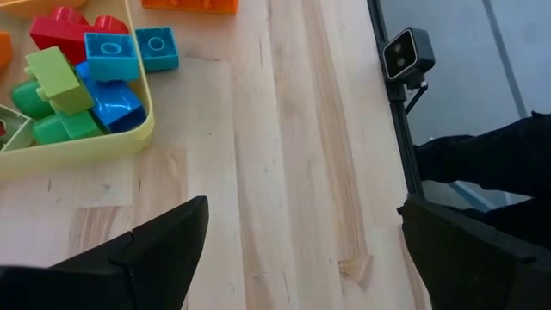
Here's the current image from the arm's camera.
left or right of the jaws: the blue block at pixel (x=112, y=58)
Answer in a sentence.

Compared with the jaws, the blue block at pixel (x=112, y=58) is off to the left.

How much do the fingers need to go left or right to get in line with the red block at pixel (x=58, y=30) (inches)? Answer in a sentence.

The left/right displacement of the red block at pixel (x=58, y=30) relative to the tool tip is 7.1 in left.

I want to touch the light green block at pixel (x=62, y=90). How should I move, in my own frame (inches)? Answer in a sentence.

The fingertips will meet the light green block at pixel (x=62, y=90) after a gripper-frame move of 5.8 in left, 1.4 in up and 3.3 in forward.

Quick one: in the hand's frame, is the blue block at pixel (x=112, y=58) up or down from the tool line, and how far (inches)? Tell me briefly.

It's 2.1 in up.

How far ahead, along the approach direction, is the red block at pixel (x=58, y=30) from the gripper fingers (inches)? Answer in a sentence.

The gripper's remaining advance to be level with the red block at pixel (x=58, y=30) is 5.4 in.

